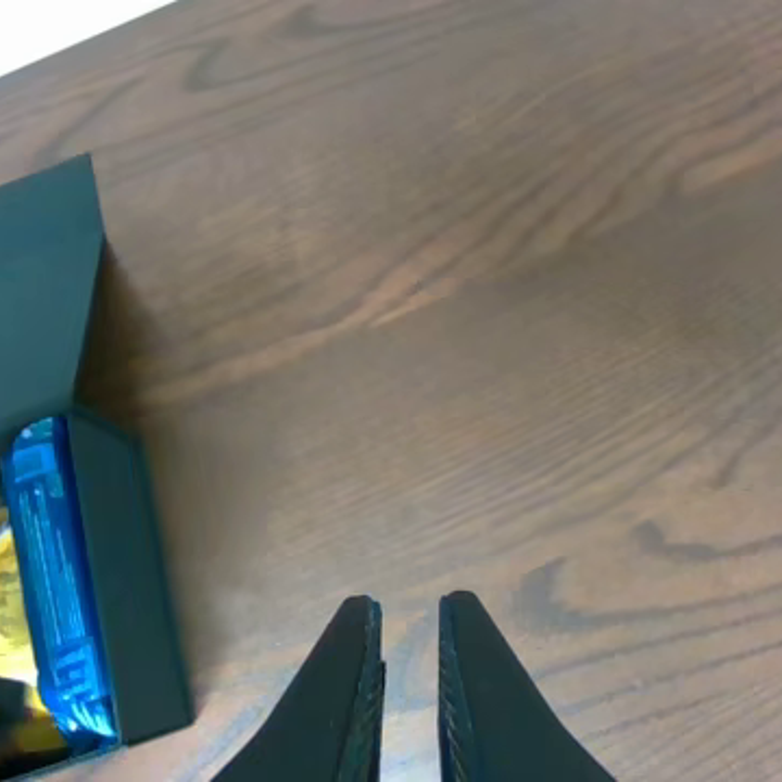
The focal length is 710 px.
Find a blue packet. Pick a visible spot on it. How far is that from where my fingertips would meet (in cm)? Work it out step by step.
Where the fingertips would meet: at (398, 646), depth ≈ 9.5 cm
Blue packet: at (38, 465), depth ≈ 37.9 cm
Ahead = object depth − fingertip depth = 37.9 − 9.5 = 28.4 cm
Right of the fingertips ≈ -19.5 cm
Down from the fingertips ≈ 0.7 cm
Distance = √(ahead² + right² + down²) = √(28.4² + (-19.5)² + 0.7²) = 34.5 cm
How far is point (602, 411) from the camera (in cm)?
42.5
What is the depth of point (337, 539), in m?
0.424
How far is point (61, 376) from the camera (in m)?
0.401
